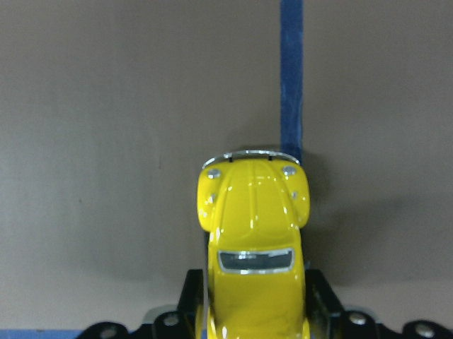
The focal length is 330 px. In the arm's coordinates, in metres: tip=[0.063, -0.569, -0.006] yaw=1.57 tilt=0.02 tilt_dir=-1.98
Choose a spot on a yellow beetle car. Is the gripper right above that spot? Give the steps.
Yellow beetle car: pixel (253, 198)
Where the gripper would land: (253, 288)
Error right in the picture ≈ 0.000 m
Error up in the picture ≈ 0.048 m
Picture right, in the arm's axes = (cos(yaw), sin(yaw)) = (cos(1.57), sin(1.57)) = (0.001, 1.000)
Picture up, in the arm's axes = (-sin(yaw), cos(yaw)) = (-1.000, 0.001)
Move = error right × picture right + error up × picture up = 0.000 × (0.001, 1.000) + 0.048 × (-1.000, 0.001) = (-0.048, 0.000) m
Goal = tip + move = (0.063, -0.569) + (-0.048, 0.000) = (0.015, -0.569) m
Length of the move = √((-0.048)² + 0.000²) = 0.048 m
Lined up (within 0.02 m)? 0.048 ≥ 0.02, so no
